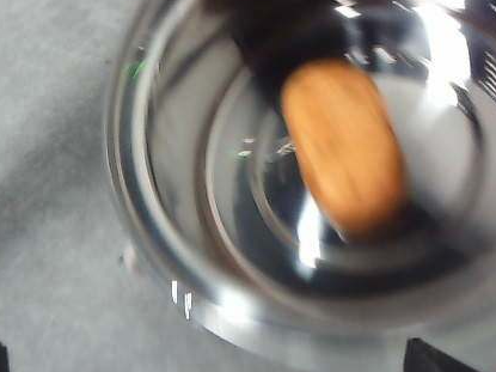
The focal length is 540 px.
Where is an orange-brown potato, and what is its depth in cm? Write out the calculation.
Pixel: (343, 146)
Edges: (314, 61), (375, 231)
Apparent span = sqrt((375 - 314)^2 + (231 - 61)^2) = 181 px
Physical span: about 9.9 cm
Depth = focal length * physical span / apparent span = 540 * 9.9 / 181 = 29.5 cm
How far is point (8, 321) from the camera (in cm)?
43.6
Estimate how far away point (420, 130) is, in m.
0.333
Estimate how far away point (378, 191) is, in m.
0.265
